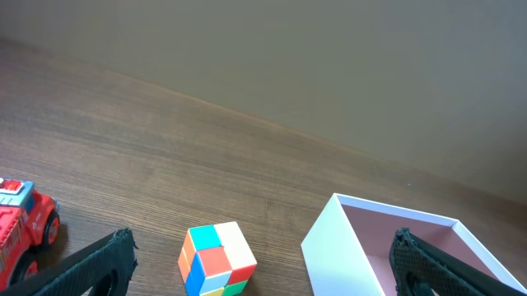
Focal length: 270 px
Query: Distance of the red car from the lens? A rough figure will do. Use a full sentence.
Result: The distance from the camera to the red car is 8 inches.
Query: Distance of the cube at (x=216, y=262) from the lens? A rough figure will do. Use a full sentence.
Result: The distance from the camera to the cube at (x=216, y=262) is 8 inches.
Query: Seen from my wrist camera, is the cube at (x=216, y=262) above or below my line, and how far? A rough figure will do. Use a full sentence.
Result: The vertical component of the cube at (x=216, y=262)'s offset from the gripper axis, in the wrist image, is 4 inches down.
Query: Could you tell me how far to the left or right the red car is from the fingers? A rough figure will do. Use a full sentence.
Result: Relative to the jaws, the side-to-side position of the red car is 7 inches left.
